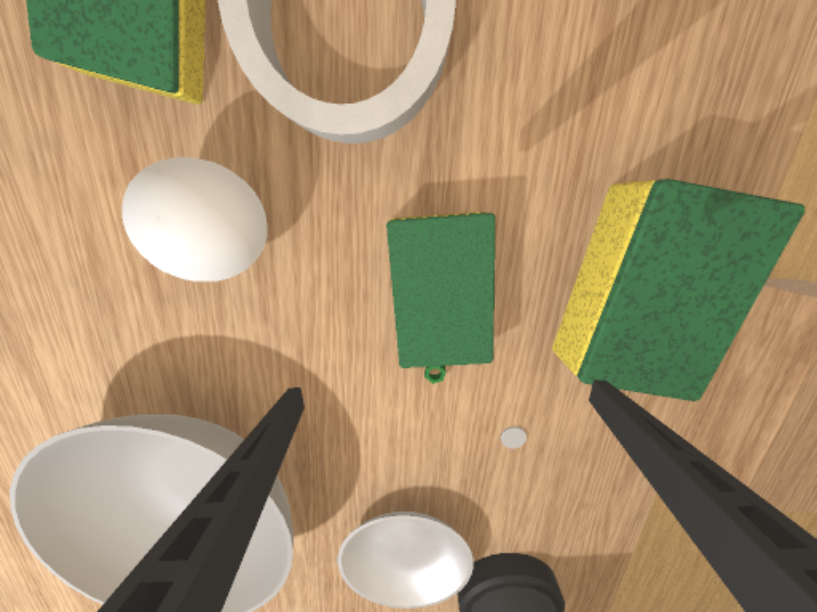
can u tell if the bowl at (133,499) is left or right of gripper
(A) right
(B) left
(B)

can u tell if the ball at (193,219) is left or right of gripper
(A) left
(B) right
(A)

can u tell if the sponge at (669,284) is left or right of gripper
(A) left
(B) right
(B)

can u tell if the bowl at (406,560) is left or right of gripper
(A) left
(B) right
(A)

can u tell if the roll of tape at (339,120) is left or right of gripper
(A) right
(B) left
(B)

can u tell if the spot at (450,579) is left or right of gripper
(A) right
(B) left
(A)

